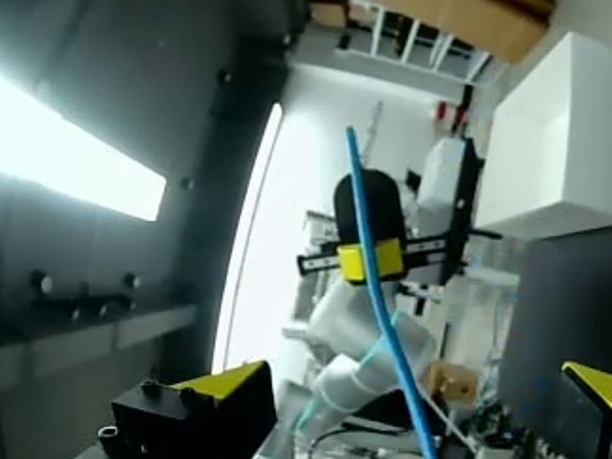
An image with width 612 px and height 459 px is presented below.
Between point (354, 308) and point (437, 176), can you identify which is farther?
point (437, 176)

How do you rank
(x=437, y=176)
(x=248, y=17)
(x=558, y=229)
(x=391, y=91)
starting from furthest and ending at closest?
(x=391, y=91) > (x=248, y=17) > (x=437, y=176) > (x=558, y=229)

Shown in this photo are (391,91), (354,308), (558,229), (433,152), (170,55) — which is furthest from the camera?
(391,91)

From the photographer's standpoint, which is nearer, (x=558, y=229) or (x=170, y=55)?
(x=558, y=229)

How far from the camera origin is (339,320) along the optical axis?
21.00 inches

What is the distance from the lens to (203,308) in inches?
204.15

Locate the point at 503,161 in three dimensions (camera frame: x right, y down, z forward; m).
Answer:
(0.396, -0.141, 0.733)

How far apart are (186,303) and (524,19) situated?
495.3 centimetres

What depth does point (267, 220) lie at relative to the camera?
5.159m

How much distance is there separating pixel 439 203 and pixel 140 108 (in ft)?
9.878

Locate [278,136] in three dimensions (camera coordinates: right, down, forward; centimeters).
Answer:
(-39.3, -120.7, 521.6)

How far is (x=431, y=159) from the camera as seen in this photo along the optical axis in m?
1.906

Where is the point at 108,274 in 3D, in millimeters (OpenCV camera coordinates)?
(-1966, 425, 3574)

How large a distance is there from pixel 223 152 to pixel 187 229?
111.8 centimetres

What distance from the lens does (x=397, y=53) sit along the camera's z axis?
488.2 centimetres

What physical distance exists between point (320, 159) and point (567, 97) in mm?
4680

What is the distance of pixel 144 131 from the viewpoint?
3701 mm

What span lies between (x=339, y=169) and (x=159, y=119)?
2.324 meters

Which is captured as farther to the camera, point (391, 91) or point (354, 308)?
point (391, 91)

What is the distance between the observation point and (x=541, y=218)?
0.582 metres

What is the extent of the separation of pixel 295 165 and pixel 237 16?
2.150 m

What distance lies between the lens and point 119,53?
2.878 meters

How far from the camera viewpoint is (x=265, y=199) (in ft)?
16.995
